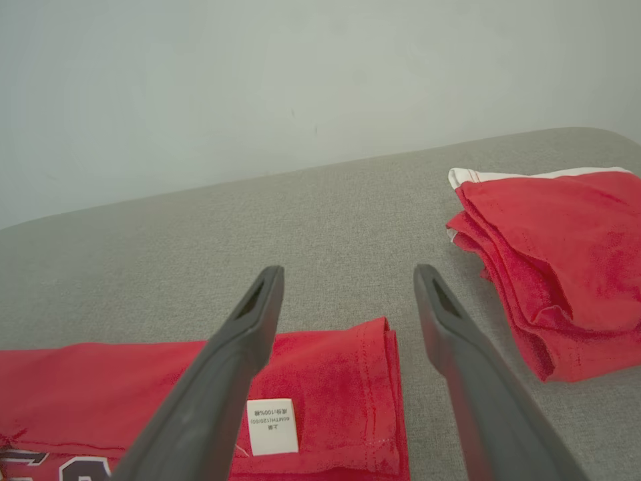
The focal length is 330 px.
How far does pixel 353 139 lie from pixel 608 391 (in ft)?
1.669

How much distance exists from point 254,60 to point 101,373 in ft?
1.535

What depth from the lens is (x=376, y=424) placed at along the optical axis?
182mm

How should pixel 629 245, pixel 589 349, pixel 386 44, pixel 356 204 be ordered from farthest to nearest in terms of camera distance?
pixel 386 44, pixel 356 204, pixel 629 245, pixel 589 349

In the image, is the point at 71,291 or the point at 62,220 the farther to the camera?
the point at 62,220

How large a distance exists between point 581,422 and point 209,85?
0.621 metres

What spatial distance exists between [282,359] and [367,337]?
5.9cm

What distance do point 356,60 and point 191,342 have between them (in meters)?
0.460

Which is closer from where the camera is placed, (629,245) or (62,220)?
(629,245)

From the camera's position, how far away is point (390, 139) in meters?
0.577

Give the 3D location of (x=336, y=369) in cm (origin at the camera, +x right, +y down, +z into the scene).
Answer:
(1.0, 7.8, 19.9)

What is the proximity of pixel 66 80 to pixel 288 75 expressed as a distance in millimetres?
375

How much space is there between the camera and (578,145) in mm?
361

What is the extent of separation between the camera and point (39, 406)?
245mm

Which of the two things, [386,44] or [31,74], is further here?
[31,74]

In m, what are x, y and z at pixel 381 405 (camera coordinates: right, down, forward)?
(0.035, 0.096, 0.187)

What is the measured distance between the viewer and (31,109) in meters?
0.616

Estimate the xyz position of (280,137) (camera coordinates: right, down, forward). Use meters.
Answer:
(-0.070, -0.184, 0.599)

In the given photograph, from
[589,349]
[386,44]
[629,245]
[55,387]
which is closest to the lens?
[589,349]

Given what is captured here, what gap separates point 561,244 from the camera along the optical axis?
183mm

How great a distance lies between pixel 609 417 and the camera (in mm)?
158

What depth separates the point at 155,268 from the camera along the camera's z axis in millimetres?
344

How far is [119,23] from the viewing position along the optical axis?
512 millimetres
